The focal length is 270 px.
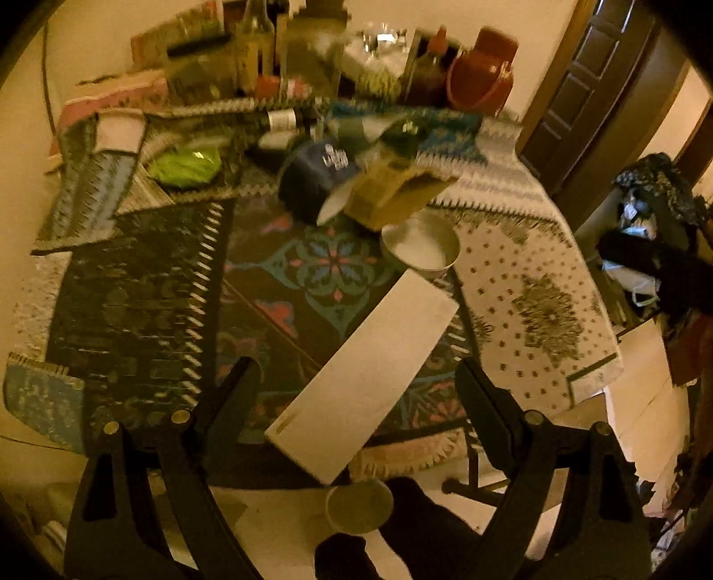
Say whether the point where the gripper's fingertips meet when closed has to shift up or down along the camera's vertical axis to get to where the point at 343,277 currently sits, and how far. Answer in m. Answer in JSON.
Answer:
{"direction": "up", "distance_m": 0.042}

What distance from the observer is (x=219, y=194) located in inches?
9.08

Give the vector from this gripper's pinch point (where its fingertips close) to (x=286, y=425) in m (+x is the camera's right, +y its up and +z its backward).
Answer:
(-0.043, -0.049, -0.019)

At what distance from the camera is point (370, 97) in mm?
318

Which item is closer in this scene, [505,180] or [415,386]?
[415,386]

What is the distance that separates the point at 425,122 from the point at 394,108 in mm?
49

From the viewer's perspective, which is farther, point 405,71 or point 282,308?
point 405,71

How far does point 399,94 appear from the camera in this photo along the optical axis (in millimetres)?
336

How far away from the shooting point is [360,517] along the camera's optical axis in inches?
5.11

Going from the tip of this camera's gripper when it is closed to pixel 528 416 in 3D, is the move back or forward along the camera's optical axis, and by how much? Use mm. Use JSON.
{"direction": "back", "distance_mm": 54}

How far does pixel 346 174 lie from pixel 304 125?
151mm

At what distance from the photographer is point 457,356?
18.8cm

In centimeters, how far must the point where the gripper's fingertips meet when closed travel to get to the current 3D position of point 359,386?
4.4

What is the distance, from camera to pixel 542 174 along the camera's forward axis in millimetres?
1309

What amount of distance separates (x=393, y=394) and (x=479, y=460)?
8.4cm

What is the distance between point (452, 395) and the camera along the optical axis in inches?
6.83

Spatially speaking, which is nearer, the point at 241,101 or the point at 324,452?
the point at 324,452

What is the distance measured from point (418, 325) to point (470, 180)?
0.716ft

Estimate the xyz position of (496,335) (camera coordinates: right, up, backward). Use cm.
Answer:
(11.3, -3.9, -20.1)

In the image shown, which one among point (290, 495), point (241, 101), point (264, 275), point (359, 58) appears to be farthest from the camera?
point (359, 58)

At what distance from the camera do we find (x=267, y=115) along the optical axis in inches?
10.45

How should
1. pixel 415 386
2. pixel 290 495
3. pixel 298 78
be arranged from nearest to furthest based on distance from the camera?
pixel 290 495 → pixel 415 386 → pixel 298 78

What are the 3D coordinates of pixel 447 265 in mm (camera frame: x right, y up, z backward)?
(77, 19, -224)

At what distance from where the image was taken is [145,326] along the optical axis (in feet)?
0.53

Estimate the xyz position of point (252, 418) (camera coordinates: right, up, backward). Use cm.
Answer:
(-6.5, -8.2, -15.1)

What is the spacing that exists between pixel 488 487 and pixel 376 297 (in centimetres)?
17.2

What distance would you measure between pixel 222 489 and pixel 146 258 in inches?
7.62
